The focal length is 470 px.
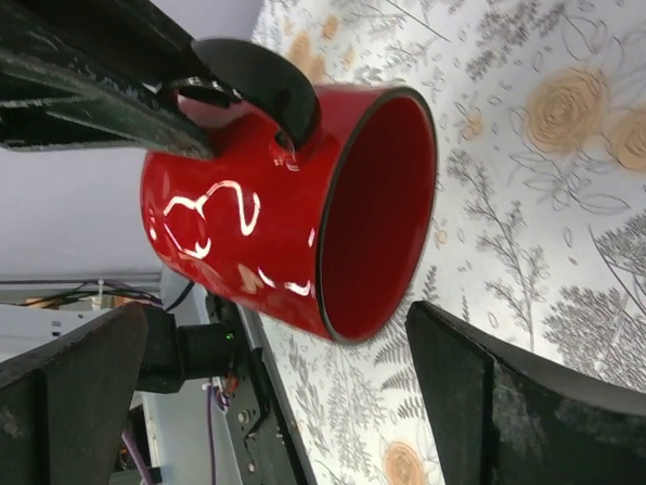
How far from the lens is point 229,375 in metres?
0.538

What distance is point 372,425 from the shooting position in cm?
34.1

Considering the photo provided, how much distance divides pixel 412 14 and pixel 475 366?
0.930 ft

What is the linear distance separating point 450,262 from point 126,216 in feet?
1.975

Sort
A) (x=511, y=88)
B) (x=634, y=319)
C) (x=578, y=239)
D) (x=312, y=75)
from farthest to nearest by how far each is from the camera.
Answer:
(x=312, y=75), (x=511, y=88), (x=578, y=239), (x=634, y=319)

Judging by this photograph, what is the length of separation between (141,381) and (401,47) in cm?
38.5

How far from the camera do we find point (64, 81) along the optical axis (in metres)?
0.118

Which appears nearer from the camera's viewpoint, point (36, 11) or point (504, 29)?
point (36, 11)

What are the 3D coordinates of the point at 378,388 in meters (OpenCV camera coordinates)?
(0.039, 0.105, 0.338)

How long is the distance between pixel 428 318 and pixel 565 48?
0.569ft

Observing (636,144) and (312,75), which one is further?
(312,75)

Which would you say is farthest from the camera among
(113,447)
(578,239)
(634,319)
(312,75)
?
(312,75)

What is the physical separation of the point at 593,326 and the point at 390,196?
116mm

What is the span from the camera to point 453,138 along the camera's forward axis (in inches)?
11.36

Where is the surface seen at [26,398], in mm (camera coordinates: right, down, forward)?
(-51, 27, 75)

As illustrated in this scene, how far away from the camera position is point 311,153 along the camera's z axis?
0.403 ft

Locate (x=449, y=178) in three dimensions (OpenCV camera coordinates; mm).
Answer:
(75, -38, 290)

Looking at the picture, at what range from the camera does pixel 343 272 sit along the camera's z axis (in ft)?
0.590

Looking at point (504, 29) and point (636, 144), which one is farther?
point (504, 29)

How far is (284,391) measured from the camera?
464mm

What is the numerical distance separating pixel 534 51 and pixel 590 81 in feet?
0.118

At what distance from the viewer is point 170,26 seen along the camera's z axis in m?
0.125

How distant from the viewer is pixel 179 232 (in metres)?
0.156
